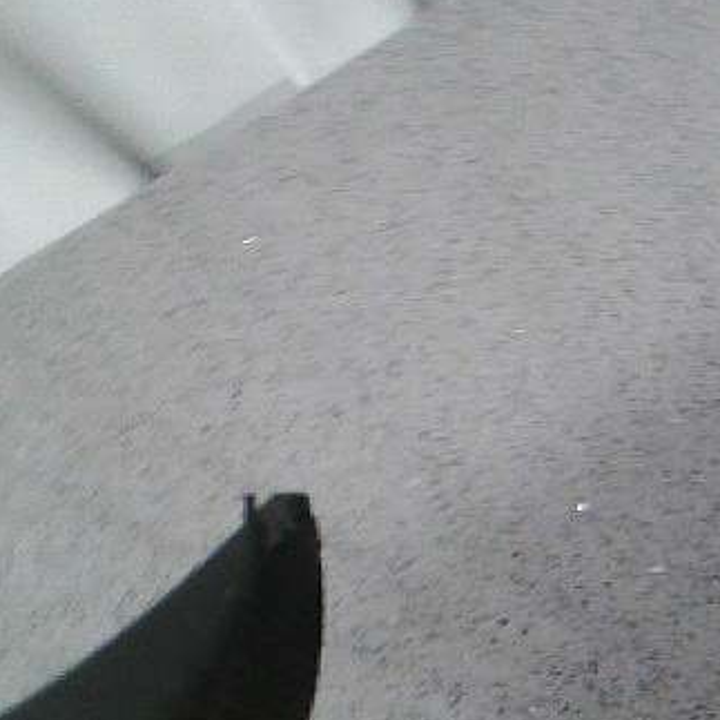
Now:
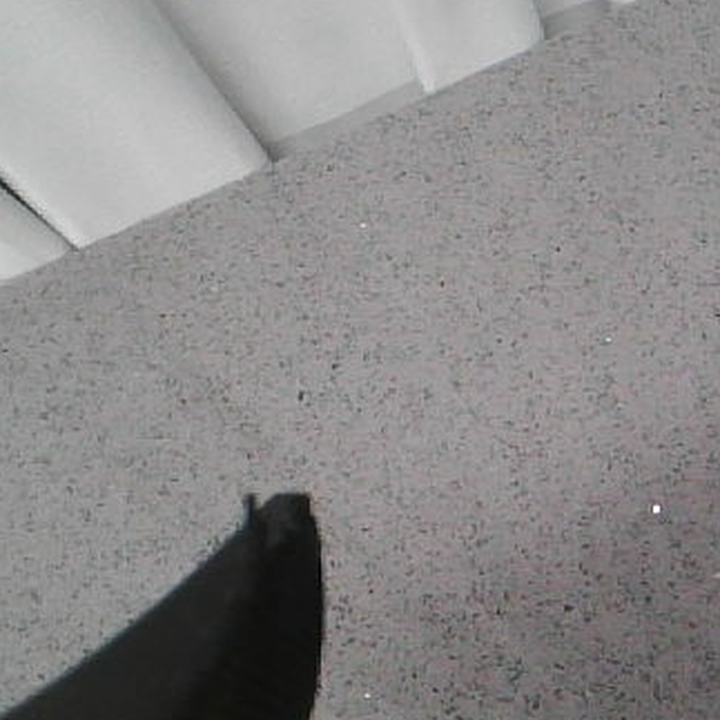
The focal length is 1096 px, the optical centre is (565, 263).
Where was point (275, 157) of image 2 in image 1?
[150, 176]
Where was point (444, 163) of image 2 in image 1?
[329, 162]
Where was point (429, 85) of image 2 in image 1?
[302, 80]
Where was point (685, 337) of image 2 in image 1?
[597, 319]
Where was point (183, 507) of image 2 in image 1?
[95, 560]
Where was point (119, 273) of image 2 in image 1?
[0, 322]
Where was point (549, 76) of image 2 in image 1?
[429, 53]
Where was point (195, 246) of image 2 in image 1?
[76, 283]
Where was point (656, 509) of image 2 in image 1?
[582, 507]
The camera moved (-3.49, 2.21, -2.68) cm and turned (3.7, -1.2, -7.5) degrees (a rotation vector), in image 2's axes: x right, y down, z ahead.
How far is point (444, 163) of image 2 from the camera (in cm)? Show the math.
Same point in image 1: (329, 162)
Lens distortion: small
With the camera's turn undone = (329, 162) rotated by (-3.7, 1.2, 7.5) degrees = (364, 205)
Shift in x = 364 - 444 = -80 px
Pixels from centre = 364 - 565 = -201 px
Depth = (focal length · move right - pixels from centre · move ahead) / shift = (1096 · (-3.49) - (-201) · (-2.68)) / (-80) = (-3825.04 - 538.68) / (-80) = -4363.72 / (-80) = 54.5 cm
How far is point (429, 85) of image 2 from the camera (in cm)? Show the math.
Same point in image 1: (302, 80)
Lens distortion: small
With the camera's turn undone = (302, 80) rotated by (-3.7, 1.2, 7.5) degrees = (350, 122)
Shift in x = 350 - 429 = -79 px
Pixels from centre = 350 - 565 = -215 px
Depth = (focal length · move right - pixels from centre · move ahead) / shift = (1096 · (-3.49) - (-215) · (-2.68)) / (-79) = (-3825.04 - 576.2) / (-79) = -4401.24 / (-79) = 55.7 cm
